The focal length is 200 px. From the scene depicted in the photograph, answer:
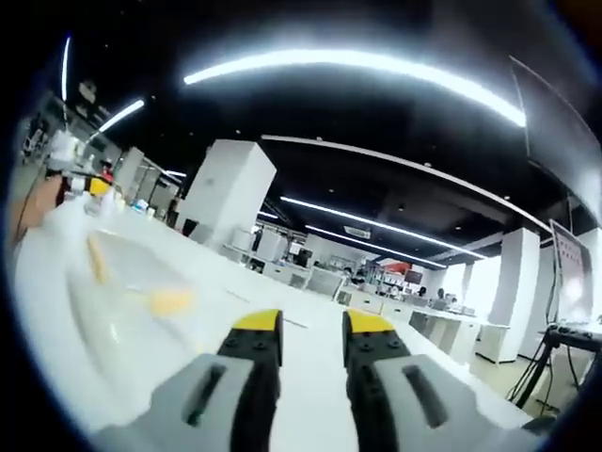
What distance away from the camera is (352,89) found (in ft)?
6.282

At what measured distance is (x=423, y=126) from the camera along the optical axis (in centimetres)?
199.0

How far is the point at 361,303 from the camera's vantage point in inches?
85.79

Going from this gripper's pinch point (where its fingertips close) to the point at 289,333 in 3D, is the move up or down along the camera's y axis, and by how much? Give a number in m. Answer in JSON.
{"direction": "down", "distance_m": 0.180}

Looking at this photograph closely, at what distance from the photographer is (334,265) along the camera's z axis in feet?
15.680

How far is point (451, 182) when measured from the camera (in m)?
2.606

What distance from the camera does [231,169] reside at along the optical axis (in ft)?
10.513

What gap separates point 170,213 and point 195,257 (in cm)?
342.5

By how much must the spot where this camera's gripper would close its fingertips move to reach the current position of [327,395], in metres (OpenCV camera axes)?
(0.010, 0.165, 0.060)

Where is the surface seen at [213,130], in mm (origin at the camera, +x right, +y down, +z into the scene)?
(-2037, -1975, 3380)

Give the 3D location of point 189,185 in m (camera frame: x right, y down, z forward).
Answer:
(-2.558, -0.839, 3.520)

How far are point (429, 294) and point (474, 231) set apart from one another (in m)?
2.047

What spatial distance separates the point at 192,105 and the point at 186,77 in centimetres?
98.4

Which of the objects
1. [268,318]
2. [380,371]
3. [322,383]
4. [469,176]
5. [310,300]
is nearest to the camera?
[380,371]

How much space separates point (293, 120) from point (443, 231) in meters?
4.135

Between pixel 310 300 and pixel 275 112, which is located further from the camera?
pixel 275 112

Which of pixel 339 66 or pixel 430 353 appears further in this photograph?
pixel 339 66

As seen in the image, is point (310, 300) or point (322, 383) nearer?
point (322, 383)

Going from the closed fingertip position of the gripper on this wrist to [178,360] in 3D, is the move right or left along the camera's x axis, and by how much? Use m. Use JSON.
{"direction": "left", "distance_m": 0.162}

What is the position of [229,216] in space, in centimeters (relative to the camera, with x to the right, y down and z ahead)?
(-138.7, -16.7, 312.2)

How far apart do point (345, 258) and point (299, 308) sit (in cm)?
426.2

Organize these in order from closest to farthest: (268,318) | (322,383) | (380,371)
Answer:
(380,371) → (268,318) → (322,383)

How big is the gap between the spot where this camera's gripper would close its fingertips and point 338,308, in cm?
84.9

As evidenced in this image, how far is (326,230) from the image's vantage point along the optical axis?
16.273 ft

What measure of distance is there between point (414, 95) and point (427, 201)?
2244 mm

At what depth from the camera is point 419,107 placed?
1761 millimetres

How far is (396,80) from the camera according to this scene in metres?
1.558
